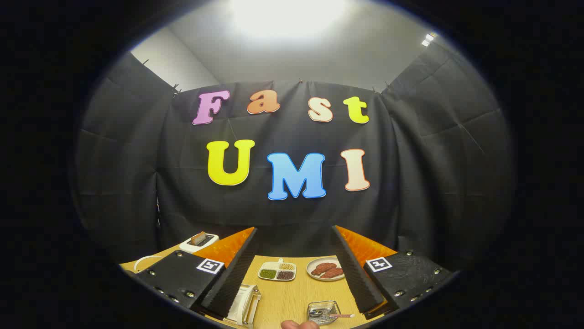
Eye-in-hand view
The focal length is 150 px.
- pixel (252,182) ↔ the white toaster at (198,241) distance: 454 mm
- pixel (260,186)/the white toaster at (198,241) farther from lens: pixel (260,186)
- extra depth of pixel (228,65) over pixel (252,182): 530 mm
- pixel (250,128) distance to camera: 812 mm
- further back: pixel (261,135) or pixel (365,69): pixel (365,69)
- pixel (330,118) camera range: 872 mm
